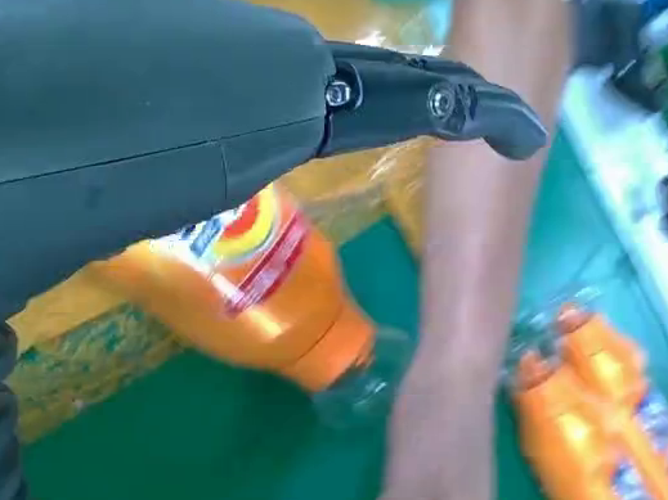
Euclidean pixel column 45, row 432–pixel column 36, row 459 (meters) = 0.010
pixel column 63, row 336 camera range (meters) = 0.229
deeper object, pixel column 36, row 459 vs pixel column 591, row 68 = pixel column 591, row 68
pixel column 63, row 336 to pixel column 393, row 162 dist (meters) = 0.248
